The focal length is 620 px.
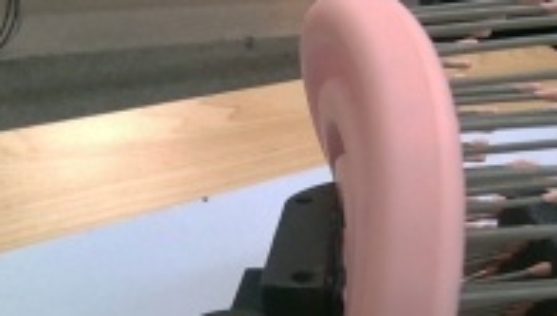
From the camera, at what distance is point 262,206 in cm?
33.1

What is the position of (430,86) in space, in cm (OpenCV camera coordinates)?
(1.6, -0.7, 6.3)

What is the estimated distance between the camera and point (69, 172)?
0.353 meters

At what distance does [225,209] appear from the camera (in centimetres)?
32.5

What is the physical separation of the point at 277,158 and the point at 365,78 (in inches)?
12.73

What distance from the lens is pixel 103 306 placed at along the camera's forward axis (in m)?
0.272

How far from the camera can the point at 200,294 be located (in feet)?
0.929

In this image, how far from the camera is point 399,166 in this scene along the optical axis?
59 mm

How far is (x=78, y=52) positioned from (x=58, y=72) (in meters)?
0.089

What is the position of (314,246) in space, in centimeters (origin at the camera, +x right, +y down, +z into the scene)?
(0.5, 1.3, 8.9)

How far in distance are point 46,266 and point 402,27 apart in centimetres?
25.1

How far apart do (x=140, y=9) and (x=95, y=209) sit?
1.510 metres

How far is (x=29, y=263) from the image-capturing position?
283 mm

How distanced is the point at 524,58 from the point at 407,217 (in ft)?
1.728

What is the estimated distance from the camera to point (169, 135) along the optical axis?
38.8 cm

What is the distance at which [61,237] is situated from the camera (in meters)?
0.296

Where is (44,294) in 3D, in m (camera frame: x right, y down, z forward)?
(-0.099, 0.059, 0.272)
